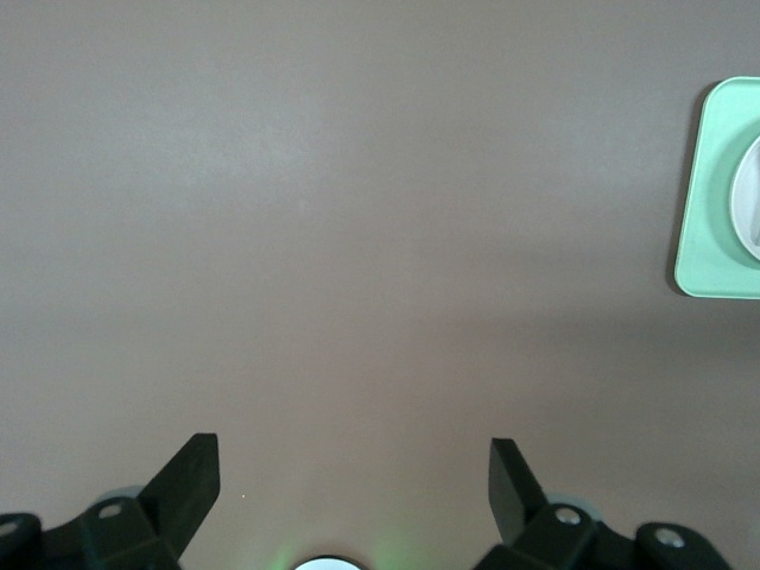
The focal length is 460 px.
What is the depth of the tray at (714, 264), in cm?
56.7
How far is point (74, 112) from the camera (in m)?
0.566
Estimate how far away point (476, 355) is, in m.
0.619
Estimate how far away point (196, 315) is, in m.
0.614
